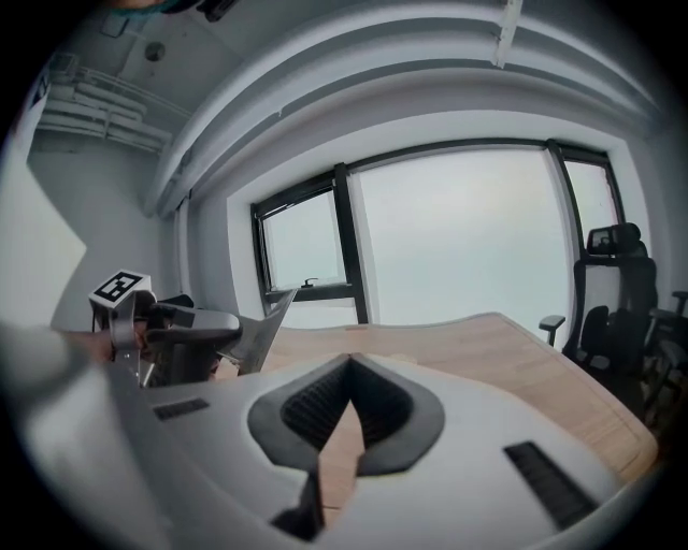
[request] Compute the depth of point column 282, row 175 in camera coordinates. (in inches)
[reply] It's about 41 inches away.
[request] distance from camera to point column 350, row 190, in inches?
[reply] Somewhere near 42 inches.
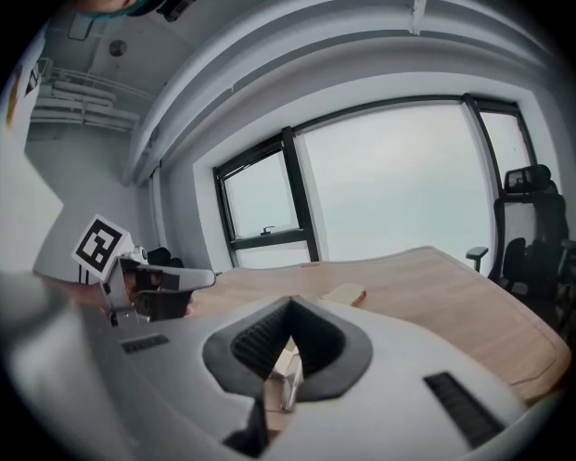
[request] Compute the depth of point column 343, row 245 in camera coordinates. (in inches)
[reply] It's about 42 inches away.
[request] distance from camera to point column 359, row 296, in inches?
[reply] Somewhere near 15 inches.
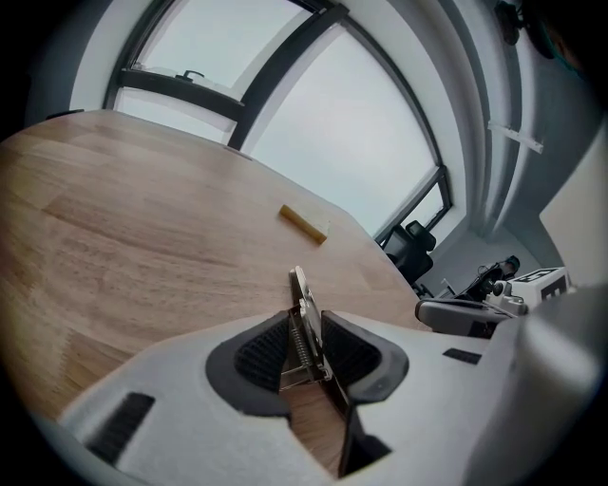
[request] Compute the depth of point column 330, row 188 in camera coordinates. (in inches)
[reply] It's about 42 inches away.
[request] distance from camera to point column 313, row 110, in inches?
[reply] Somewhere near 27 inches.
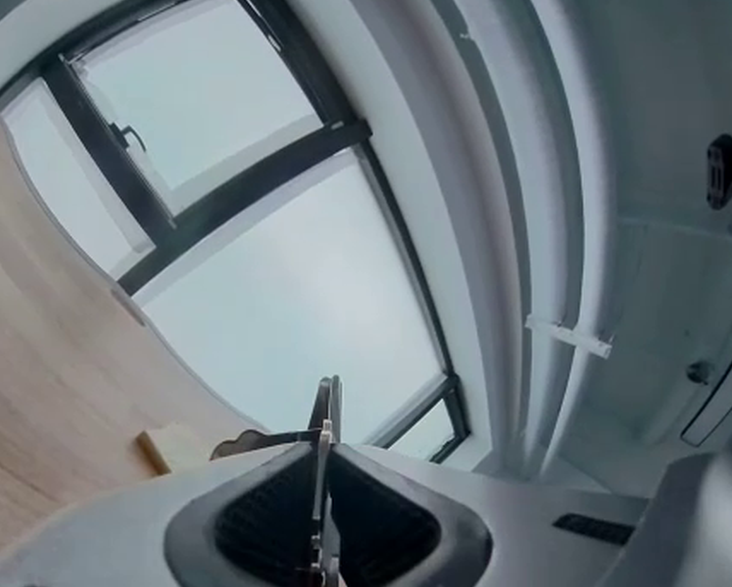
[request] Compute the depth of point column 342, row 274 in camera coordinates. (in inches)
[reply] It's about 48 inches away.
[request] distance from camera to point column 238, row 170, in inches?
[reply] Somewhere near 34 inches.
